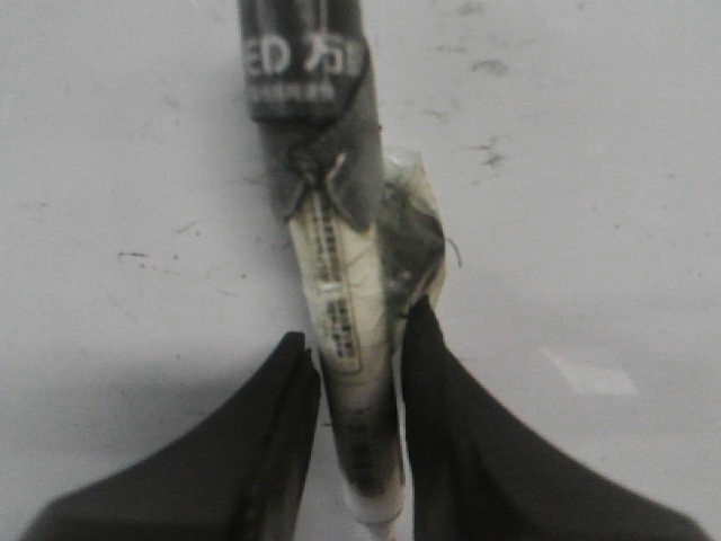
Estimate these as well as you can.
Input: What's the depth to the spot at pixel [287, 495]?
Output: Roughly 8.6 centimeters.
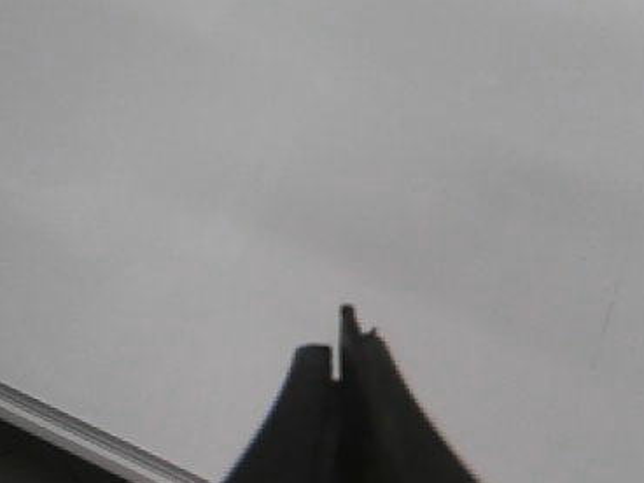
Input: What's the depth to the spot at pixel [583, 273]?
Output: Roughly 34.0 centimeters.
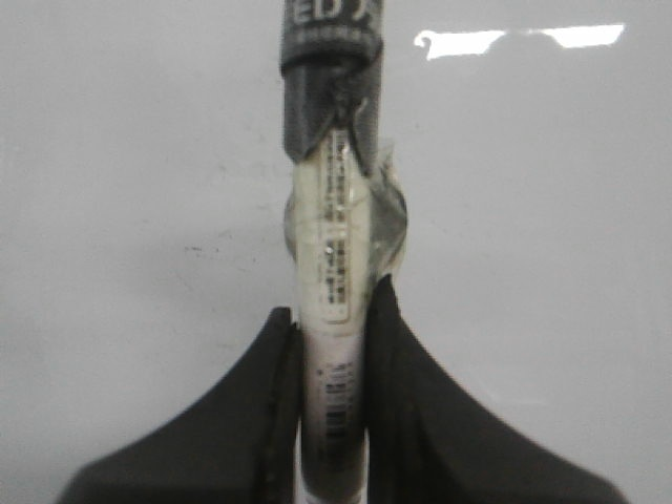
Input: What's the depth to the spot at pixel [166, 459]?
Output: Roughly 6.1 centimeters.
